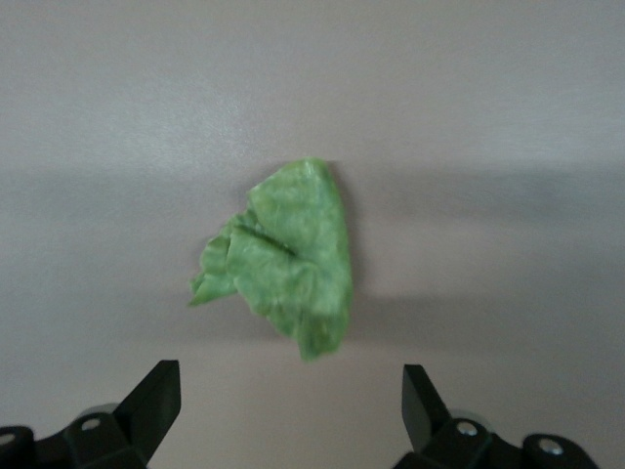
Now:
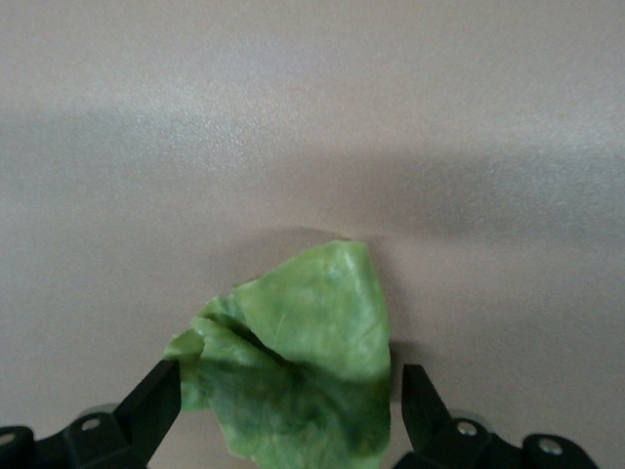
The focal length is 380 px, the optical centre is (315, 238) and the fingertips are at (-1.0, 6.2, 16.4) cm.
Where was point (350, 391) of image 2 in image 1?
[322, 252]
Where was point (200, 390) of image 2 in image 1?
[229, 277]
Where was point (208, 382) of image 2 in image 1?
[234, 267]
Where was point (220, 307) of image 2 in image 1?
[238, 220]
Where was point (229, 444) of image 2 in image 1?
[252, 308]
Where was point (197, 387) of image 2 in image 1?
[227, 276]
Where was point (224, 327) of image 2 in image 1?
[242, 229]
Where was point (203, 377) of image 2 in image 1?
[231, 264]
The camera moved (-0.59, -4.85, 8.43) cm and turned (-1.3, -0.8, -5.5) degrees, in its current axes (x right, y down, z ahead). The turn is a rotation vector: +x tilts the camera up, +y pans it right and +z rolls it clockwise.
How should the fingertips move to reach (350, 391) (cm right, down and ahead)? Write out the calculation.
Match in image 1: (322, 252)
Lens distortion: small
With the camera's turn undone = (322, 252) rotated by (1.3, 0.8, 5.5) degrees = (326, 244)
Shift in y = 244 − 391 = -147 px
Pixels from centre = 244 − 238 = 6 px
Depth = (focal length × move down − pixels from centre × move ahead) / shift = (380 × (-4.85) − 6 × 8.43) / (-147) = (-1843 − 50.58) / (-147) = -1893.58 / (-147) = 12.9 cm
Right of the camera = (x − centre x) × depth / focal length = (350 − 315) × 12.9 / 380 = 1.2 cm
Down from the camera = (y − centre y) × depth / focal length = (391 − 238) × 12.9 / 380 = 5.2 cm
From the fingertips = (right, down, depth) − fingertips = (1.2, 5.2, 12.9) − (-1.0, 6.2, 16.4) = (2.2, -1.0, -3.5) cm
Would closing now pinch that exact spot? maybe
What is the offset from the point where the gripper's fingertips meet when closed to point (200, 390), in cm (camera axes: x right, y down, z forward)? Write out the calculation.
Match in image 1: (229, 277)
Lens distortion: small
With the camera's turn undone = (229, 277) rotated by (1.3, 0.8, 5.5) degrees = (232, 260)
Shift in y = 260 − 390 = -130 px
Pixels from centre = 260 − 238 = 22 px
Depth = (focal length × move down − pixels from centre × move ahead) / shift = (380 × (-4.85) − 22 × 8.43) / (-130) = (-1843 − 185.46) / (-130) = -2028.46 / (-130) = 15.6 cm
Right of the camera = (x − centre x) × depth / focal length = (200 − 315) × 15.6 / 380 = -4.7 cm
Down from the camera = (y − centre y) × depth / focal length = (390 − 238) × 15.6 / 380 = 6.2 cm
From the fingertips = (right, down, depth) − fingertips = (-4.7, 6.2, 15.6) − (-1.0, 6.2, 16.4) = (-3.7, 0.0, -0.8) cm
Would closing now pinch that exact spot? maybe
